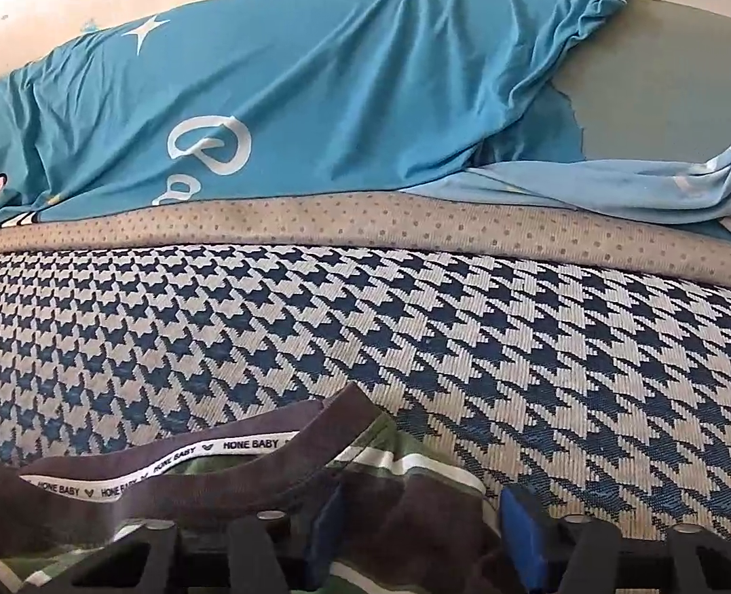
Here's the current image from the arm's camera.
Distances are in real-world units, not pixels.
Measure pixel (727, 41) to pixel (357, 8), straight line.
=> about 24.4 cm
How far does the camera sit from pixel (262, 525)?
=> about 9.0 cm
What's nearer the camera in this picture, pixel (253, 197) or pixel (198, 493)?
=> pixel (198, 493)
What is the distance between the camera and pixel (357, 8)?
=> about 30.1 cm
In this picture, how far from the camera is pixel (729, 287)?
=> about 24.7 cm
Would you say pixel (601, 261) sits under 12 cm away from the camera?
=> no
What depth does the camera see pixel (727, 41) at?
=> about 23.8 cm
